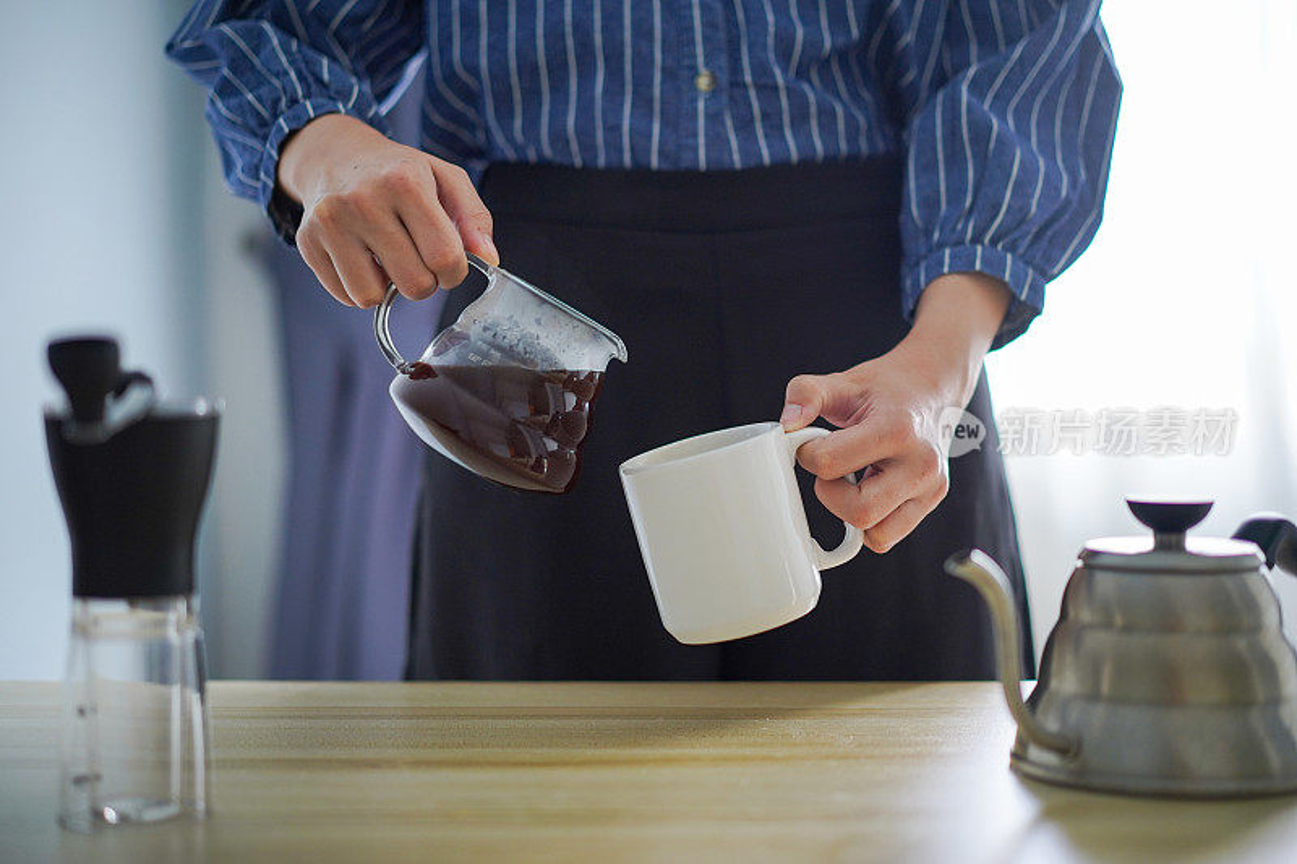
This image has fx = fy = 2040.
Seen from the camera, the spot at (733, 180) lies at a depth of 129.0 cm.
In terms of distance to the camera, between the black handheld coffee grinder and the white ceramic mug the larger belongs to the white ceramic mug.
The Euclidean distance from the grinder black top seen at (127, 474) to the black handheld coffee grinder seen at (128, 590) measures 4.8 cm.
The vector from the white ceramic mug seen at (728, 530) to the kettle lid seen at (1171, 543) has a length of 20.0 cm.
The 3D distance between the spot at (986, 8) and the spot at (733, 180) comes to 21.3 cm.
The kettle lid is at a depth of 90.3 cm.
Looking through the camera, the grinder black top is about 79.4 cm away.
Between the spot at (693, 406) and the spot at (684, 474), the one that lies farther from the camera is the spot at (693, 406).
